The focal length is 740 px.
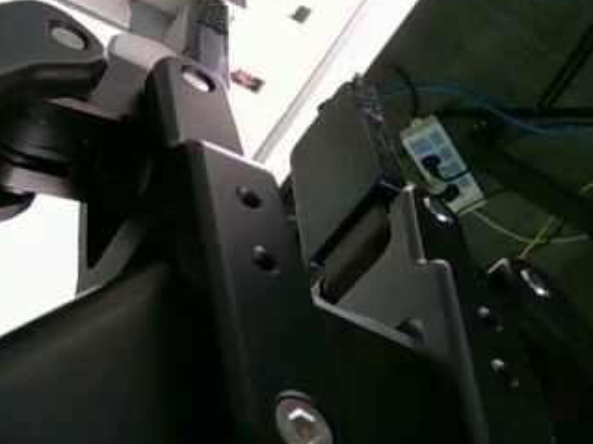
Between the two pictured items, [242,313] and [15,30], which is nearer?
[242,313]

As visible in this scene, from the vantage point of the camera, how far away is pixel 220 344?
73mm

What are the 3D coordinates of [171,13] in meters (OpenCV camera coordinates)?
(-0.053, -0.089, 0.310)

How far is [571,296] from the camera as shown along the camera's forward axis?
66.35 inches

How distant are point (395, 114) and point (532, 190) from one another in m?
0.311

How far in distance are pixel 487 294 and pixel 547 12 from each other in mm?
1258

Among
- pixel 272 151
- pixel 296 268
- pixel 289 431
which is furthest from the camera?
pixel 272 151

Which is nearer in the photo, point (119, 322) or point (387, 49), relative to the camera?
point (119, 322)

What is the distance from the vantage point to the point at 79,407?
6.6 cm

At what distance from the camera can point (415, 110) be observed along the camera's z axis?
135.6 cm

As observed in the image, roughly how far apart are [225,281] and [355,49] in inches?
10.68

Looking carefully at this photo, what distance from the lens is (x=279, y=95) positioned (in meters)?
0.347

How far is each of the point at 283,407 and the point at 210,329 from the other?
0.012 m

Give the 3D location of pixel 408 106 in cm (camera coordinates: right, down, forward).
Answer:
(19.7, -20.7, 134.9)

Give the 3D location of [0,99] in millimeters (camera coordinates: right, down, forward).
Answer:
(-39, -16, 94)

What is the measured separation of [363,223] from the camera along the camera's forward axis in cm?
13.6

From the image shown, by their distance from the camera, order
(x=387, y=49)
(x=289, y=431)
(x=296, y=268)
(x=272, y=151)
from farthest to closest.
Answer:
(x=387, y=49) > (x=272, y=151) > (x=296, y=268) > (x=289, y=431)

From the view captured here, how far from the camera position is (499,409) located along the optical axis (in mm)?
89

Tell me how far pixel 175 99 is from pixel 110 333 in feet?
0.144

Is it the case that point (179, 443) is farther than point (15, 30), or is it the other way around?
point (15, 30)

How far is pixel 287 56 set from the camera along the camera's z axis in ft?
1.096

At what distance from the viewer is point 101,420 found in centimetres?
6.6

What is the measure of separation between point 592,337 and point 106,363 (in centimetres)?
9.0
